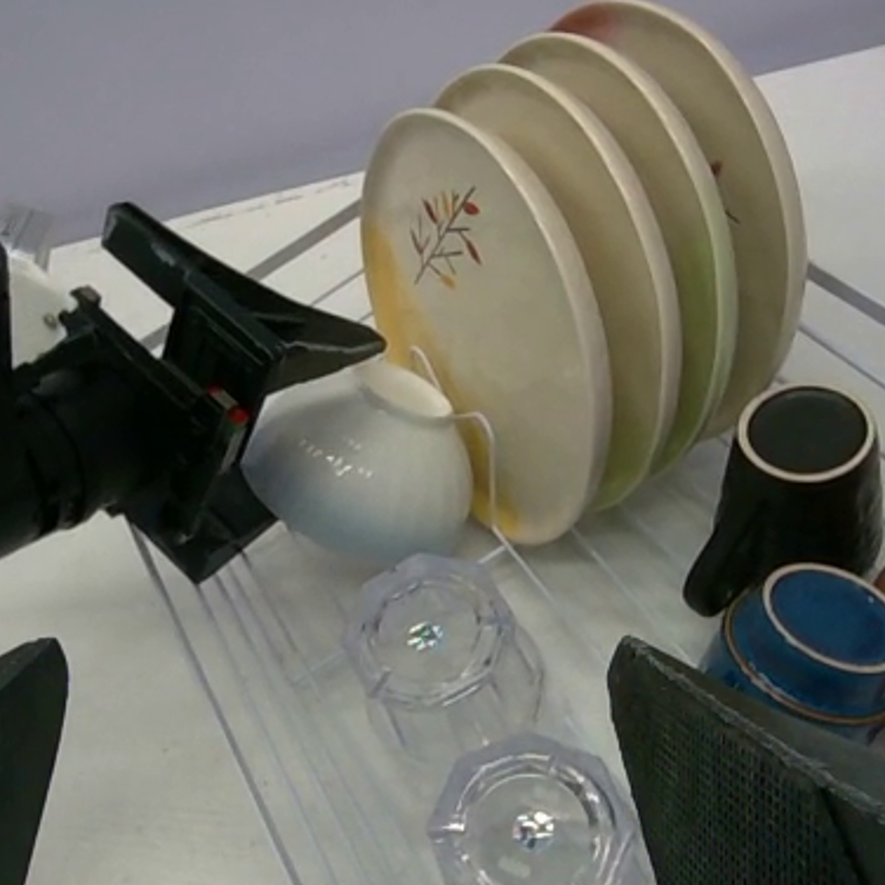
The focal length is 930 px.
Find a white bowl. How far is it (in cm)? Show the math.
Pixel: (354, 457)
Endpoints: (266, 505), (460, 440)
Apparent size = sqrt((460 - 266)^2 + (505 - 440)^2) = 205 px
Real size: about 9.7 cm
Depth = focal length * real size / apparent size = 930 * 9.7 / 205 = 44.0 cm
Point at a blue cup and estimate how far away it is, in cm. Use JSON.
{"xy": [815, 643], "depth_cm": 31.7}
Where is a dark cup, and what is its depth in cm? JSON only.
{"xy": [799, 502], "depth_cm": 35.8}
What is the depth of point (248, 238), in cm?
74.9
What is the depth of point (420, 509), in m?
0.430
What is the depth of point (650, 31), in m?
0.375
